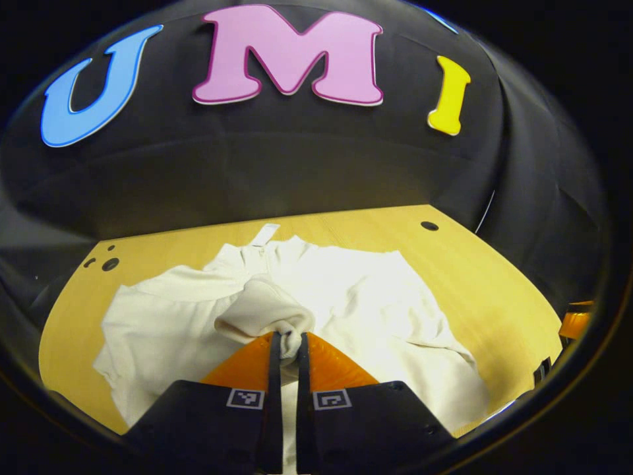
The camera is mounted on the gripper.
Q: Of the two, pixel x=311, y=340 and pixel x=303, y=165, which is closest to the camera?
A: Pixel x=311, y=340.
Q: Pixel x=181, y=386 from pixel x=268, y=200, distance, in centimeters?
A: 45.8 cm.
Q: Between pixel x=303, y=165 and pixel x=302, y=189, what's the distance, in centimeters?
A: 6.8 cm.
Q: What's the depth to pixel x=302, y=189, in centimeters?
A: 47.4 cm.
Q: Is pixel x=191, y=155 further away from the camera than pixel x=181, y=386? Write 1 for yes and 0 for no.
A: 1
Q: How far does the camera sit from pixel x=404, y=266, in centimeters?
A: 39.7 cm.
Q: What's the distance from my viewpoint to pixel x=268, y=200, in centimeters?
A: 47.4 cm.
